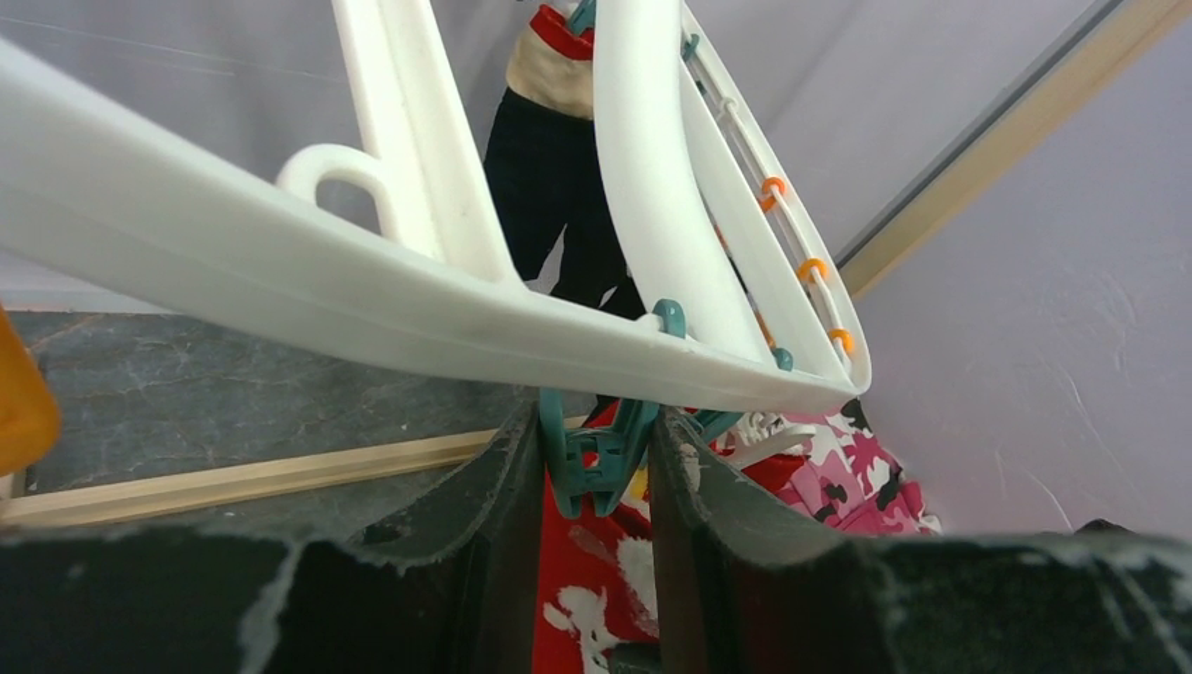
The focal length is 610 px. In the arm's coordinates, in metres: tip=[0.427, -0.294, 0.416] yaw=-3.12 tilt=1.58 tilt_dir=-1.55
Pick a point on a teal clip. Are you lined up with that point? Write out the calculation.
Teal clip: pixel (619, 441)
Spot straight below the gripper: below the picture
Error right in the picture ~ 0.000 m
Error up in the picture ~ -0.013 m, ignoring height (the point only appears above the landing spot because of the viewpoint)
Picture right, in the arm's axes = (cos(yaw), sin(yaw)) = (cos(-3.12), sin(-3.12)) = (-1.000, -0.022)
Picture up, in the arm's axes = (-sin(yaw), cos(yaw)) = (0.022, -1.000)
Move = error right * picture right + error up * picture up = 0.000 * (-1.000, -0.022) + (-0.013) * (0.022, -1.000) = (0.000, 0.013) m
Target = tip + move = (0.427, -0.294) + (0.000, 0.013) = (0.427, -0.281) m
Length of the move = sqrt(0.000**2 + 0.013**2) = 0.013 m
Lined up (within 0.02 m)? 0.013 < 0.02, so yes
